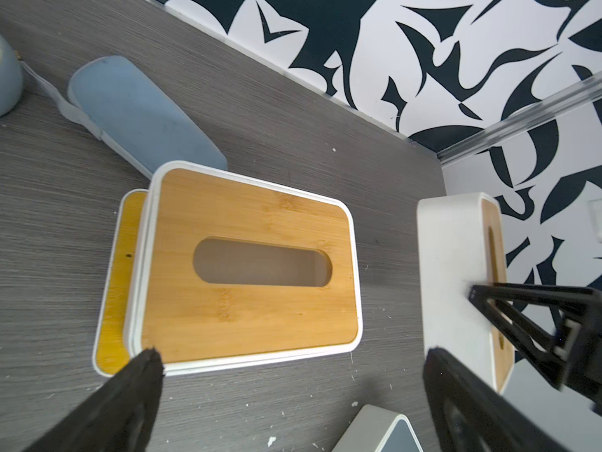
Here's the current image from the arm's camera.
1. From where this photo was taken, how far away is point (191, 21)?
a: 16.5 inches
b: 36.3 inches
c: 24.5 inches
a
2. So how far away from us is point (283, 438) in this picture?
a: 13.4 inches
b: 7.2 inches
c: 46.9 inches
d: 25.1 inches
a
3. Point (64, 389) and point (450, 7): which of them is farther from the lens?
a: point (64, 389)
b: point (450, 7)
b
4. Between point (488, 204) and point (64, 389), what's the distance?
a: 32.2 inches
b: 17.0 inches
b
